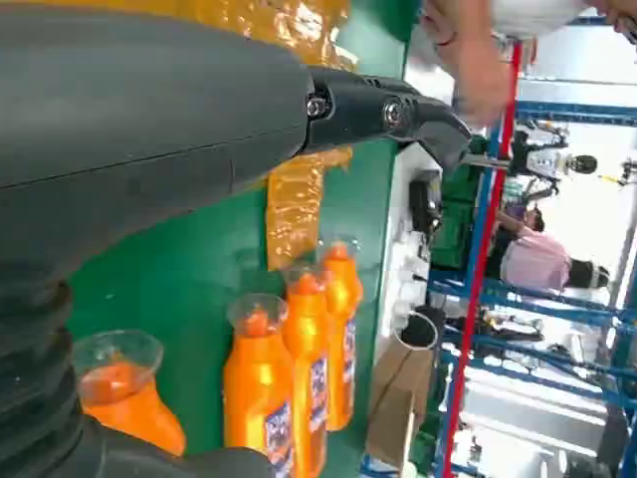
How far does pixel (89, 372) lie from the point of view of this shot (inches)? 11.7
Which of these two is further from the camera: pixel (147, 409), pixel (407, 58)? pixel (407, 58)
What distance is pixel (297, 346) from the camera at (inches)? 20.7
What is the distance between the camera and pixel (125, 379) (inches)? 11.9
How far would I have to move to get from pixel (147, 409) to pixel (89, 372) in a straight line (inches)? 1.9
